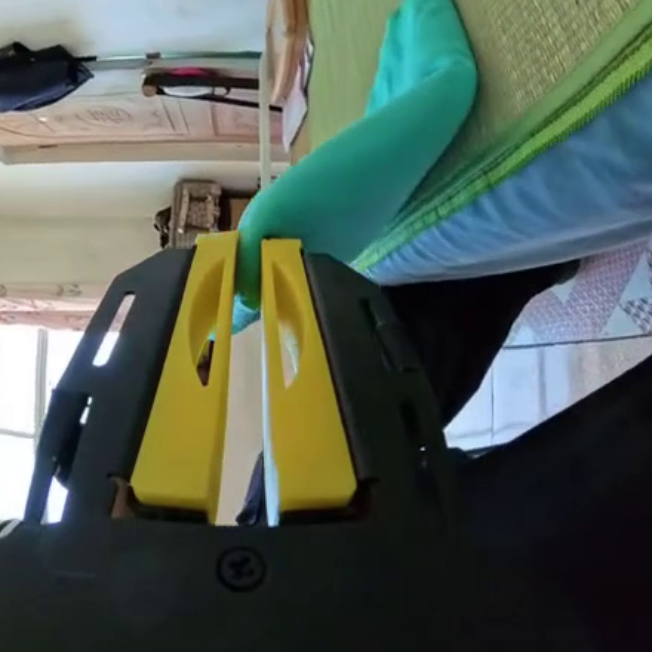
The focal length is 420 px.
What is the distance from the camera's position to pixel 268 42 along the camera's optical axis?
140.8 cm

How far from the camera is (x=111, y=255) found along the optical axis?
11.892ft

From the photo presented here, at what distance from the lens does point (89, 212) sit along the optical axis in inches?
138.53

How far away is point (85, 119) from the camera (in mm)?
2047

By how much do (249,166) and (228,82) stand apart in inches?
44.47

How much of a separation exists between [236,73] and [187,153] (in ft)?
3.651

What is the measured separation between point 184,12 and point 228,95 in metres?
0.478

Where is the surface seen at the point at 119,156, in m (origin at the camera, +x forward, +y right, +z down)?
(2.554, -1.463, -1.192)

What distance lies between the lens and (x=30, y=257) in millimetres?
3475

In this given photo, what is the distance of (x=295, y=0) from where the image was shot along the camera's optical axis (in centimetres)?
101.0

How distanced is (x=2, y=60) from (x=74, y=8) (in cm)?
51.6

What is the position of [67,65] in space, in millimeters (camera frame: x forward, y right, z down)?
(1352, -1117, -1127)

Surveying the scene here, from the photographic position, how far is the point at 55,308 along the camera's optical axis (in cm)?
344.4

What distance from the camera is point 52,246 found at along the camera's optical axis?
3.517 meters

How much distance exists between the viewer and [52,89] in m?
1.410

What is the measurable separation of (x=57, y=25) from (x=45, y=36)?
4.17 inches

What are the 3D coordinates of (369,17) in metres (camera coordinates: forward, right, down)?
(0.533, 0.088, -0.467)

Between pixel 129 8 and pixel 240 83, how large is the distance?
618 mm
